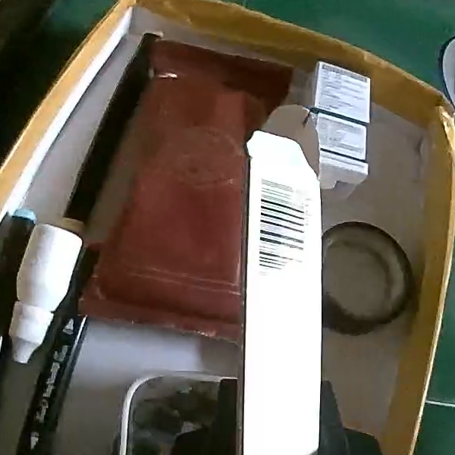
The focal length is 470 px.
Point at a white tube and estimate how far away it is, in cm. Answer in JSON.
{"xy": [42, 283], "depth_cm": 19.5}
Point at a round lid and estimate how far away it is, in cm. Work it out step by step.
Pixel: (364, 276)
Opposite edges: (368, 224), (368, 332)
Apparent size = 332 - 224 = 108 px
True size ≈ 5.8 cm
Depth = focal length · true size / apparent size = 470 · 5.8 / 108 = 25.2 cm
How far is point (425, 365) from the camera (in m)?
0.210
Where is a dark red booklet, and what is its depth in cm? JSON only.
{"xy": [185, 184], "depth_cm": 22.1}
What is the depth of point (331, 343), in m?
0.243
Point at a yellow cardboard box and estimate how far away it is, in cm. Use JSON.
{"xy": [436, 246], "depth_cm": 24.3}
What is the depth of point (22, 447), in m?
0.178
